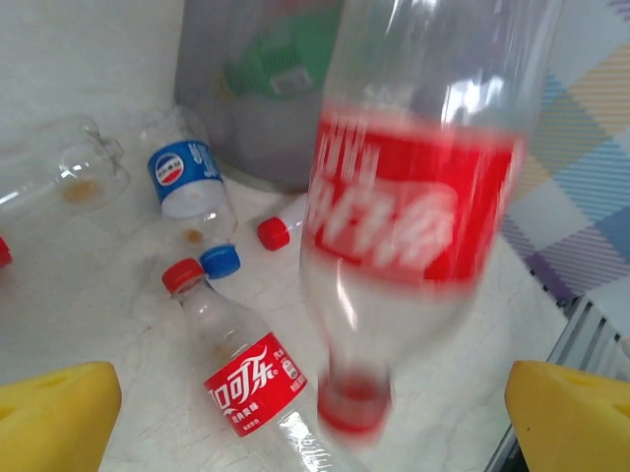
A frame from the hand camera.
Q1. To photograph it on a seamless paper sweep, which of the blue cap located at column 220, row 261 or the blue-labelled bottle located at column 198, row 211 would need the shorter sheet?
A1. The blue cap

Q2. In a horizontally flipped copy of this photo, which side would the Coca-Cola bottle located at column 434, row 86 be on compared with the blue cap located at column 220, row 261, left or right?
A2. Left

Q3. If the length of the blue cap located at column 220, row 261 is found by multiplying the length of the blue-labelled bottle located at column 198, row 211 by some factor, would a factor smaller than 1 be wrong?
A3. No

Q4. Numbering them 1 and 2 from the left in this photo, which gets number 1, the Coca-Cola bottle located at column 434, row 86 or the blue cap located at column 220, row 261?
A4. The blue cap

Q5. If something moved straight from the lens to each object at the same pace, which trip, to the Coca-Cola bottle located at column 434, row 86 or the blue cap located at column 220, row 261, would be slower?
A5. The blue cap

Q6. Which image half, left or right, should the arm drop a lid in so it shares a side with the blue-labelled bottle located at column 198, row 211?
A6. Left

